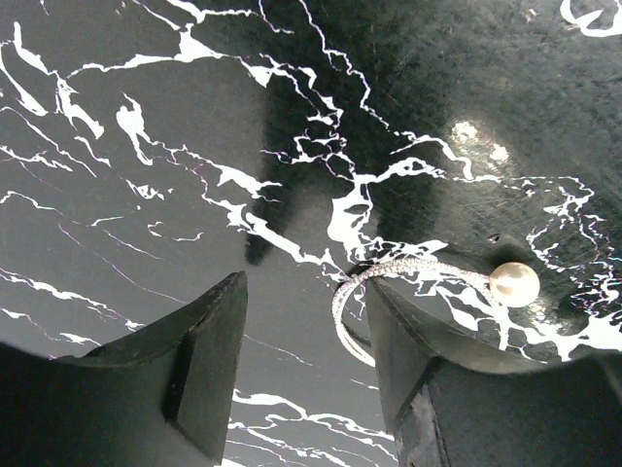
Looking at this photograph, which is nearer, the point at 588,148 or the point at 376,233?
the point at 588,148

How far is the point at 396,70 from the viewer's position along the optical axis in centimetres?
10.1

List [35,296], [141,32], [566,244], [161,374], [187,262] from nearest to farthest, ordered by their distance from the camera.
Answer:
[161,374], [141,32], [566,244], [187,262], [35,296]

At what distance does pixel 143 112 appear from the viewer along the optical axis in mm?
120

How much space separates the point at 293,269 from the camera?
15.3 cm

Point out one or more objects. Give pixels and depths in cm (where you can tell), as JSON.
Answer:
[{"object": "thin silver hoop", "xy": [389, 271]}, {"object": "tabletop", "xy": [147, 146], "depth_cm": 12.8}]

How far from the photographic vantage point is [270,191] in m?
0.131

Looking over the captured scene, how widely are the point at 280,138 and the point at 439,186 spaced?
53 mm

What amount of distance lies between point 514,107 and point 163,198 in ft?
0.389

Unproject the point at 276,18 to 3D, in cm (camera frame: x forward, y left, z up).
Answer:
(9.8, 0.9, 5.7)

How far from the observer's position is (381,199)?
0.127 metres

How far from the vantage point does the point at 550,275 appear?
135 millimetres

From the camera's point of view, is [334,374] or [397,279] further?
[334,374]

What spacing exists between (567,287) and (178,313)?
0.441ft

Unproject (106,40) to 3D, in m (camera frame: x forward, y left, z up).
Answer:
(0.108, 0.059, 0.056)

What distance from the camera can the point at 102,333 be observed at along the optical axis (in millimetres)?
205

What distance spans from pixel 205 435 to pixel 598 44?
0.446 feet

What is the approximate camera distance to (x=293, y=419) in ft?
0.763
